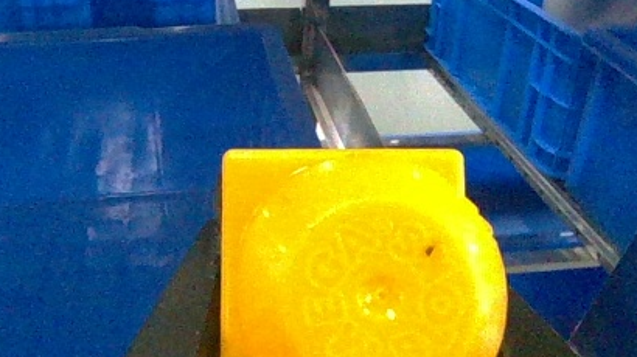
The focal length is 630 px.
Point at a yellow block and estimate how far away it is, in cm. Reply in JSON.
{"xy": [364, 281], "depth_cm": 6.4}
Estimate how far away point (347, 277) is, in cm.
6.4
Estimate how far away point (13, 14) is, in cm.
90.6
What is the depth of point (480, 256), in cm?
6.5
